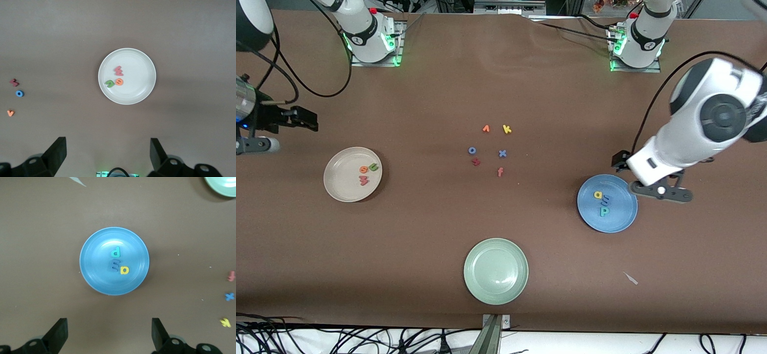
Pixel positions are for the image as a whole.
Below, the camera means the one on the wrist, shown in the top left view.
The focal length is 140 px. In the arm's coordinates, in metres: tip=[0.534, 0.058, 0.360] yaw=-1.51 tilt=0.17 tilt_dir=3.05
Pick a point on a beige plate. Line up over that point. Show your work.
Beige plate: at (138, 67)
Where the gripper would land: (117, 77)
Error right in the image: about 0.072 m
Error up in the image: about 0.039 m
Image right, in the arm's axes = (cos(yaw), sin(yaw)) = (cos(-1.51), sin(-1.51)) = (0.061, -0.998)
Image up, in the arm's axes = (-sin(yaw), cos(yaw)) = (0.998, 0.061)
Move = error right * image right + error up * image up = 0.072 * (0.061, -0.998) + 0.039 * (0.998, 0.061) = (0.043, -0.069) m
Target = tip + move = (0.534, 0.058) + (0.043, -0.069) = (0.577, -0.011) m
Distance to move = sqrt(0.043^2 + (-0.069)^2) = 0.081 m
Lined up before moving (within 0.02 m)? 0.081 >= 0.02, so no
